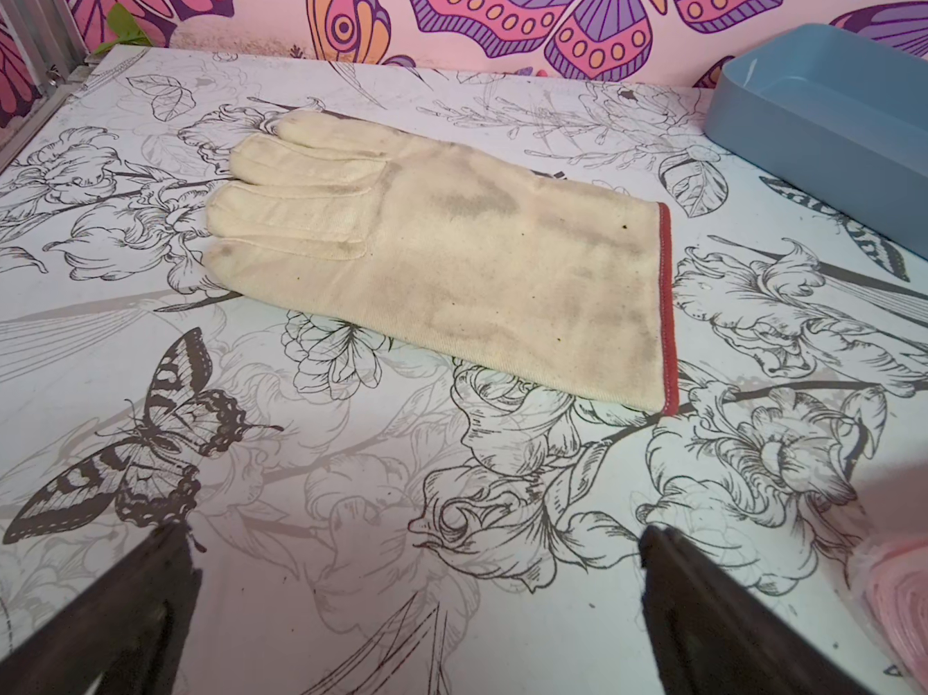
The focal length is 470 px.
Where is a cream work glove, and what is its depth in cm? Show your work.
Position in the image: (375, 226)
Edge pixels: (227, 183), (671, 315)
Apparent span = sqrt((671 - 227)^2 + (315 - 183)^2) = 463 px
Real span: about 23.3 cm
Distance = focal length * real span / apparent span = 470 * 23.3 / 463 = 23.7 cm
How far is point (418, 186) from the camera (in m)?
0.254
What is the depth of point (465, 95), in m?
0.359
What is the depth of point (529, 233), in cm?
24.7
